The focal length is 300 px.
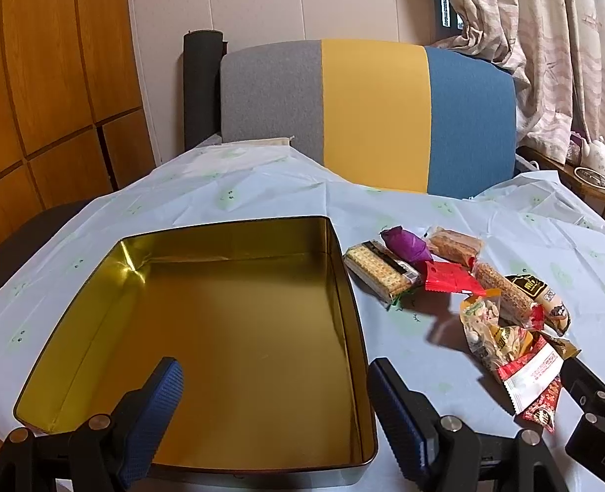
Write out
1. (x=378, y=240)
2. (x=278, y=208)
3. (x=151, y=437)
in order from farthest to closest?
(x=278, y=208) → (x=378, y=240) → (x=151, y=437)

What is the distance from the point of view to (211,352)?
0.264 metres

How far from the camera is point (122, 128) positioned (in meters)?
1.147

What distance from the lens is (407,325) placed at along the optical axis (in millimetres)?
283

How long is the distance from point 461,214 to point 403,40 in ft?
3.332

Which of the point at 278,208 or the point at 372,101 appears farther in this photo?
the point at 372,101

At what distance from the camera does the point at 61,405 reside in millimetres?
192

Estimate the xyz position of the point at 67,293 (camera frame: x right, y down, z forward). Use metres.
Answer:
(-0.342, 0.061, 0.344)

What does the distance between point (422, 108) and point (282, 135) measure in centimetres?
51.2

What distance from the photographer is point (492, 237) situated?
43.1cm

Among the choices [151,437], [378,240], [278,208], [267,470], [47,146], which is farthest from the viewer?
[47,146]

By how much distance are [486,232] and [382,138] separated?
0.655 meters

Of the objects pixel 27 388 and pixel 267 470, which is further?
pixel 27 388

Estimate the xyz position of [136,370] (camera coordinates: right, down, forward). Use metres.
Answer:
(-0.159, 0.118, 0.243)

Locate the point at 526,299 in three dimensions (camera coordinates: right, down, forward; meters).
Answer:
(0.241, 0.049, 0.256)

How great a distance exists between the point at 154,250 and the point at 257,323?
192 mm

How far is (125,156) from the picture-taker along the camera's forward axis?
1.192 m

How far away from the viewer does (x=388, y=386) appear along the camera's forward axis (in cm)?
8.9

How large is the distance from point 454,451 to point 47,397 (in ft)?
1.013

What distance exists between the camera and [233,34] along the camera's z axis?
1097 millimetres

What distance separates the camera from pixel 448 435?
63 millimetres

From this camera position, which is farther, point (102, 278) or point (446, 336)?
point (102, 278)

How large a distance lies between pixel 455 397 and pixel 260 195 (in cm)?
44.0
